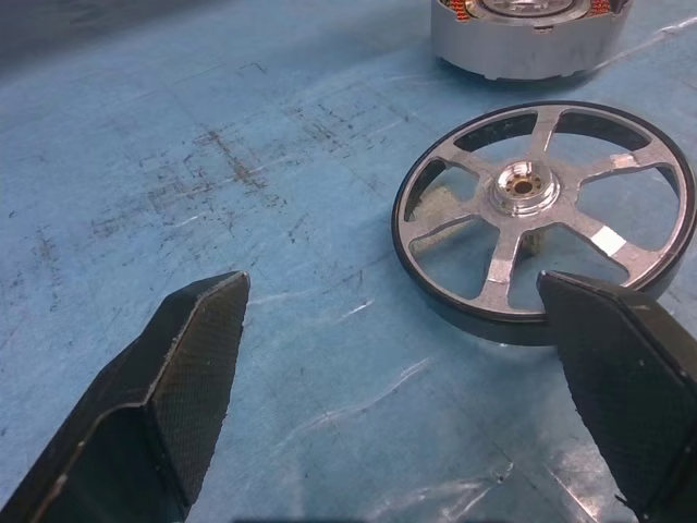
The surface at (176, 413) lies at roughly 6.7 cm from the camera.
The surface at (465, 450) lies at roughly 10.9 cm from the camera.
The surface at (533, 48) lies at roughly 18.7 cm from the camera.
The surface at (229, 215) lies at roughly 17.8 cm from the camera.
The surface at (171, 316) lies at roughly 7.6 cm from the camera.
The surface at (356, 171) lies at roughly 18.6 cm from the camera.
